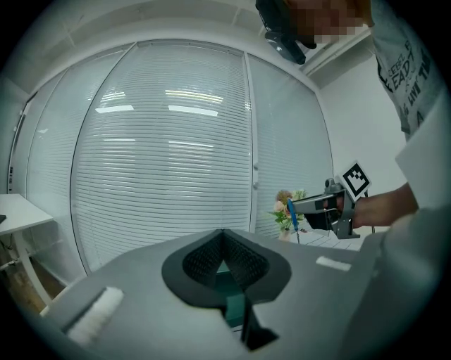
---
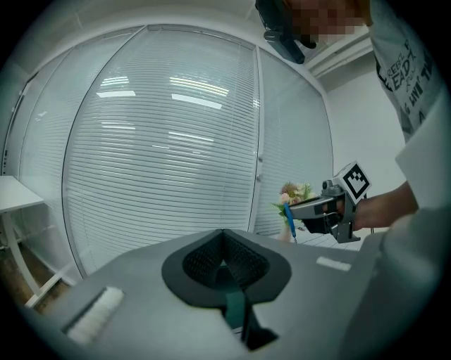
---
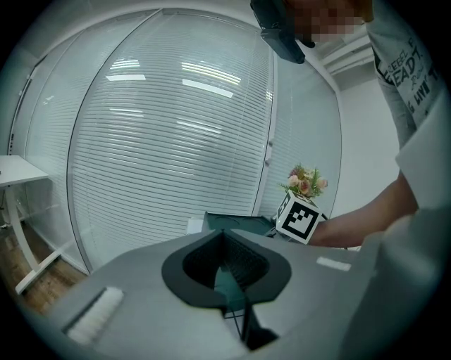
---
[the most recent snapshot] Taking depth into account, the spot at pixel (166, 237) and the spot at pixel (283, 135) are 854 mm apart.
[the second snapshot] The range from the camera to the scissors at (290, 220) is 201 mm.
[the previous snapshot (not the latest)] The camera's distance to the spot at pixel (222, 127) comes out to 508 mm.
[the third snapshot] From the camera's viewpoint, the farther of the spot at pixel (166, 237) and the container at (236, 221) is the spot at pixel (166, 237).
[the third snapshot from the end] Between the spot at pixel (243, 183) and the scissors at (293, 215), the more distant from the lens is the spot at pixel (243, 183).
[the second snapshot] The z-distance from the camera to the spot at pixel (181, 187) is 449 mm.
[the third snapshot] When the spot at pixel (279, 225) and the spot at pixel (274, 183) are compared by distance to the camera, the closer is the spot at pixel (279, 225).
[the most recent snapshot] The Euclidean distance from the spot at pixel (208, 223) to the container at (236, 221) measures 105 mm.
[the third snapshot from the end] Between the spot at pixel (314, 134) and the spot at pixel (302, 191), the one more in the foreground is the spot at pixel (302, 191).
